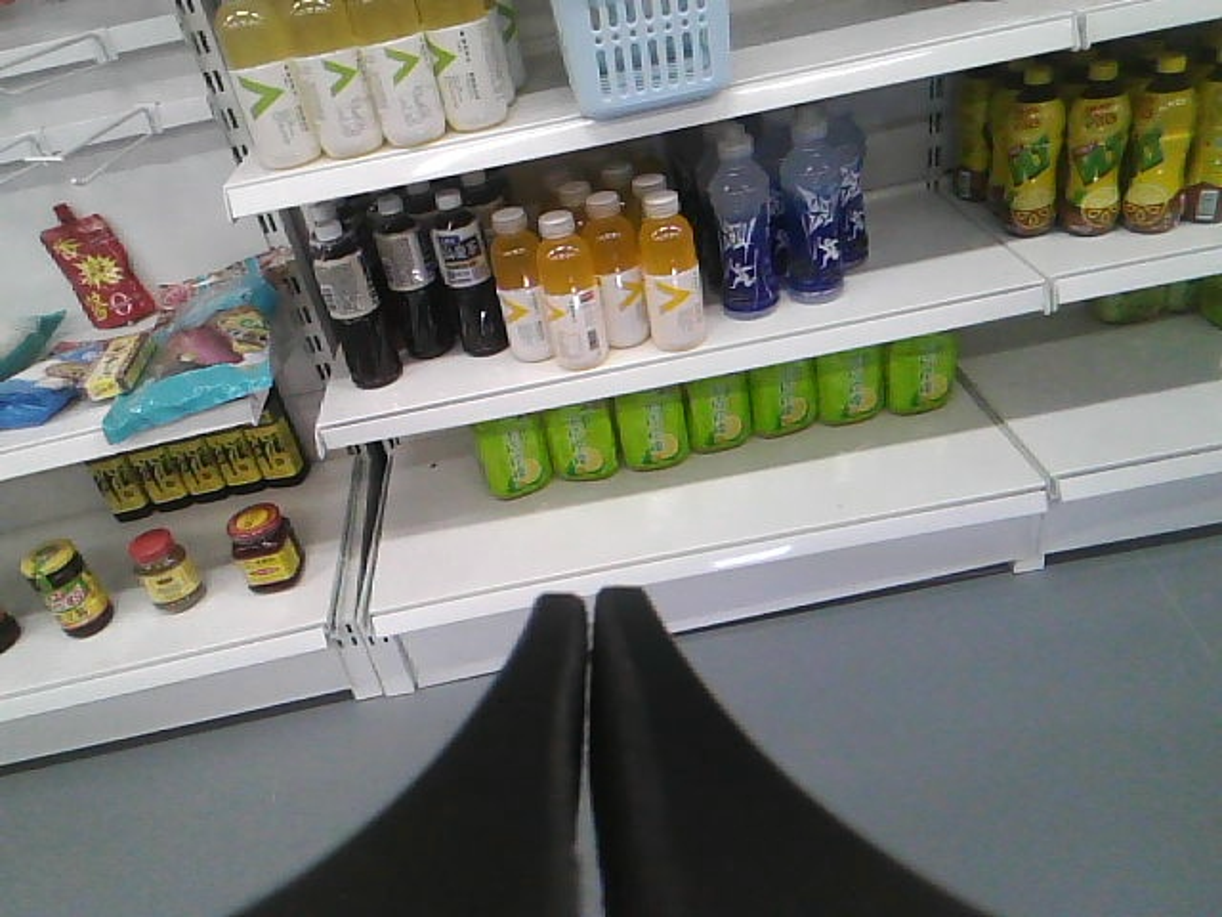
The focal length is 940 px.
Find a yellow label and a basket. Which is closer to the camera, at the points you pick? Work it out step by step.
Yellow label: pixel (176, 583), depth ≈ 127.4 cm
Basket: pixel (638, 56), depth ≈ 90.8 cm
Comparison: 90.8 < 127.4
Answer: basket
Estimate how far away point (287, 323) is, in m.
1.318
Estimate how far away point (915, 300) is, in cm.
114.6
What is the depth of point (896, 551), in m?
1.264
